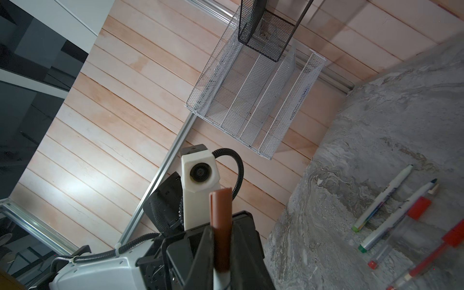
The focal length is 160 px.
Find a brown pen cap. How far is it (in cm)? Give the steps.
Location: (220, 196)
Endpoints: (220, 189), (220, 272)
Size in the image = 272 - 189 = 83 px
Physical size ~ 4.0 cm
Distance = focal length * physical size / size in the image = 160 * 4.0 / 83 = 7.7 cm
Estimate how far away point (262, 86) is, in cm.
55.9
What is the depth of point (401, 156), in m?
0.276
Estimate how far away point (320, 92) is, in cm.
59.1
